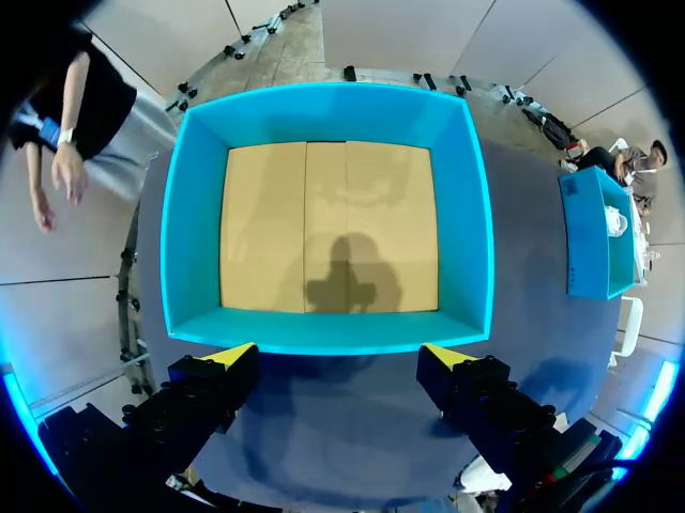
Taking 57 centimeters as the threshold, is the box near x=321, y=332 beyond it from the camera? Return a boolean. false
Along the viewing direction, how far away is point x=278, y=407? 34.2 centimeters
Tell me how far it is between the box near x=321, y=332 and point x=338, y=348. 4.9 centimeters
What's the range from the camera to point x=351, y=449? 34.3 centimeters
